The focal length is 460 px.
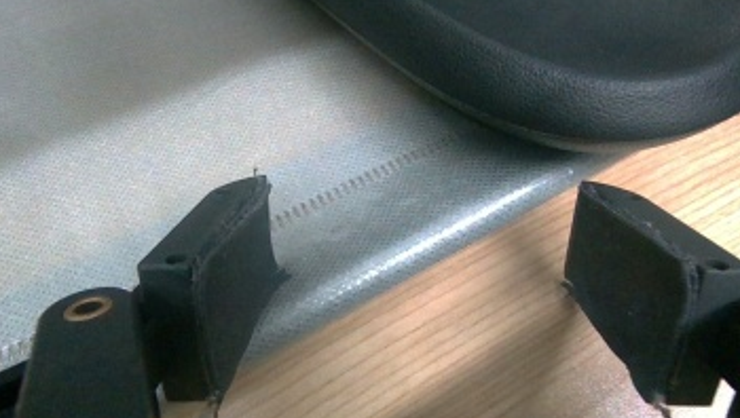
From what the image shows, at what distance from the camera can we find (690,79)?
0.086 m

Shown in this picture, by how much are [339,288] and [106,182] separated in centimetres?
6.9

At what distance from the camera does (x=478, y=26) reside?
94mm

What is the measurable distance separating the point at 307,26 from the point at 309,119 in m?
0.039

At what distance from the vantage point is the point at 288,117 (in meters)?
0.128

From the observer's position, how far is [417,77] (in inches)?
4.05

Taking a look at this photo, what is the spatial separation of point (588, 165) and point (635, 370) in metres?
0.055

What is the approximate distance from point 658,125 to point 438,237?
0.050m

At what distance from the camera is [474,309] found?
0.103 meters

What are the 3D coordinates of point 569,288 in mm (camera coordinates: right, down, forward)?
(45, 18, 103)

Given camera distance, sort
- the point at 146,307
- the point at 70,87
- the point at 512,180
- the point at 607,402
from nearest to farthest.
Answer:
the point at 146,307 → the point at 607,402 → the point at 512,180 → the point at 70,87

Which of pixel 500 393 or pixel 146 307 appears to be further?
pixel 500 393

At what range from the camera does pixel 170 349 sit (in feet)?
0.213

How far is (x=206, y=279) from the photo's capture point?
63 millimetres

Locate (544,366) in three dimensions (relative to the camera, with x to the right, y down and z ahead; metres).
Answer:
(0.037, 0.033, 0.097)

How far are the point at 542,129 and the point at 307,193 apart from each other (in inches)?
2.26

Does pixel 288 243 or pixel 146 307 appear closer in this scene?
pixel 146 307

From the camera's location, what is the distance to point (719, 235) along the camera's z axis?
4.29 inches

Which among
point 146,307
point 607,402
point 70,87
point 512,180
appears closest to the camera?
point 146,307

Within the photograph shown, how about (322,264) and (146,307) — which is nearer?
(146,307)

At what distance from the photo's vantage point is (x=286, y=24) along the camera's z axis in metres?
0.147

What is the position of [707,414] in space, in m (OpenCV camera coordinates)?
(0.062, 0.038, 0.084)
